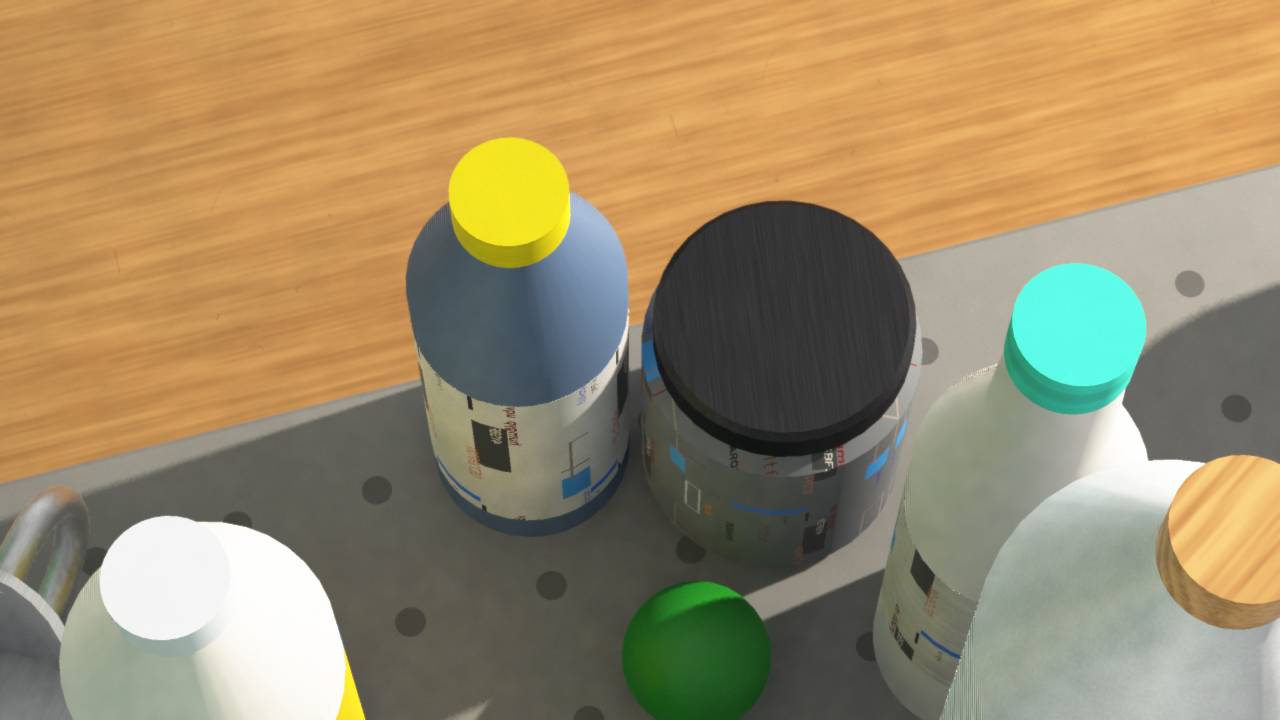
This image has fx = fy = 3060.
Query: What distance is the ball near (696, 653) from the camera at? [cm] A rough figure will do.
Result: 85 cm
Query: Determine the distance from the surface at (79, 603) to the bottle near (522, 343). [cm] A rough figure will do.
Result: 13 cm
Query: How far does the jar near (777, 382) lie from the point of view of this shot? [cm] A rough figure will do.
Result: 82 cm
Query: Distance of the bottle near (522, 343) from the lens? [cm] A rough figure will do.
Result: 79 cm
